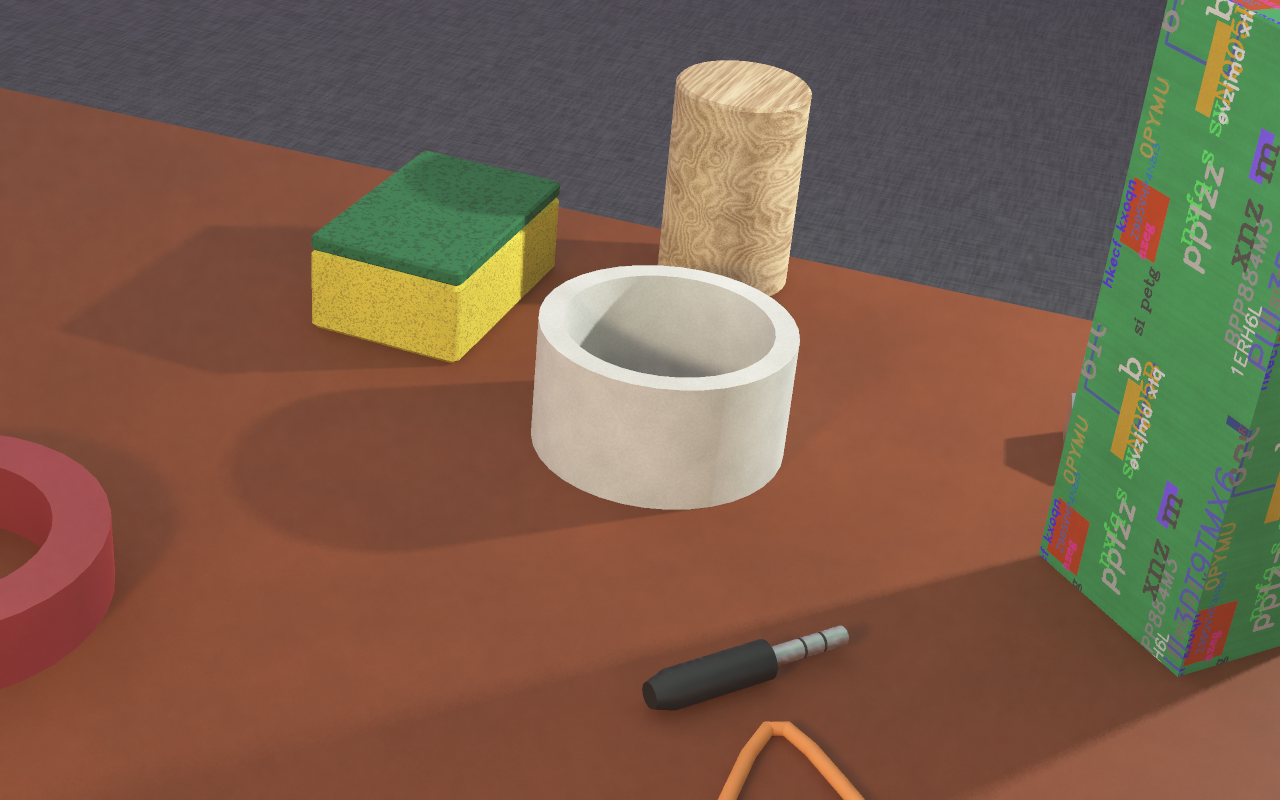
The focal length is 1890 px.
Which of the cylinder at (734, 171) and the plug at (732, 669) is the camera farther from? -> The cylinder
Point (342, 329) vs point (422, 748): is the first one farther from the camera? -> Yes
Can you see whether point (803, 188) or the sponge at (434, 255) is farther from the camera? -> Point (803, 188)
